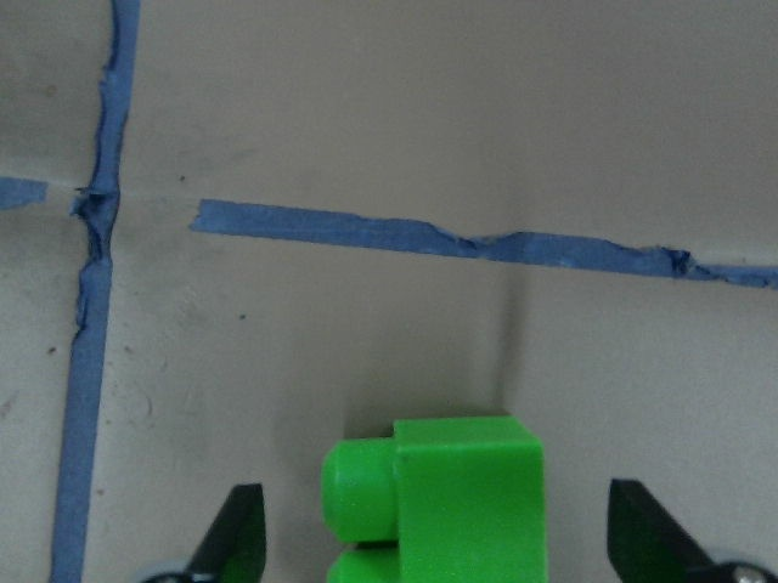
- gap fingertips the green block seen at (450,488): 2.0 centimeters
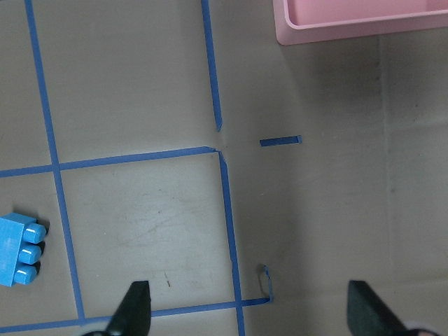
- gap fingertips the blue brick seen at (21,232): 41.6 centimeters
